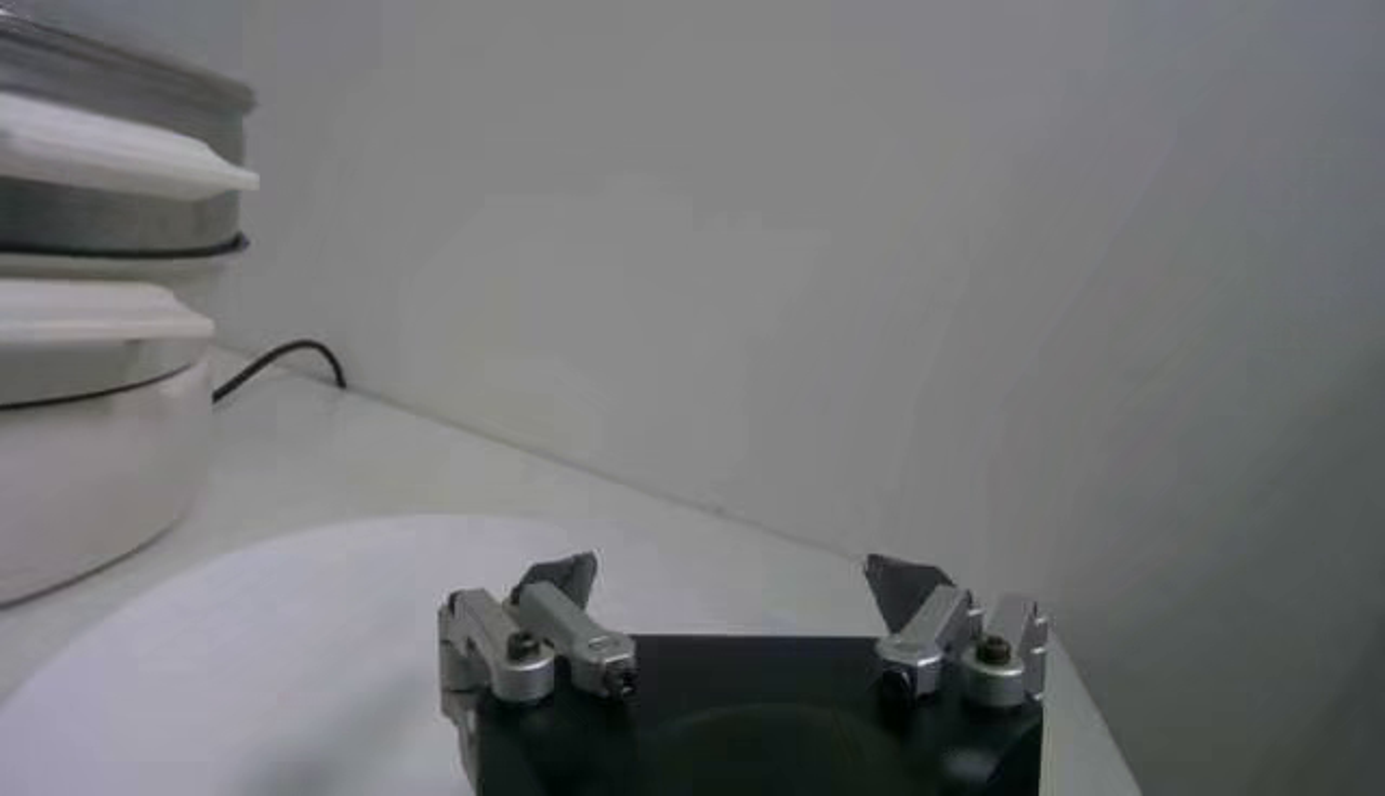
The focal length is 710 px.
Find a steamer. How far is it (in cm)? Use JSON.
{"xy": [87, 133], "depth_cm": 22.0}
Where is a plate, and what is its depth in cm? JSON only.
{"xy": [262, 630], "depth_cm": 26.9}
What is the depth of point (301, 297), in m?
0.589
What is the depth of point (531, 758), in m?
0.121
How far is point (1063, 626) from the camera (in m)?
0.495
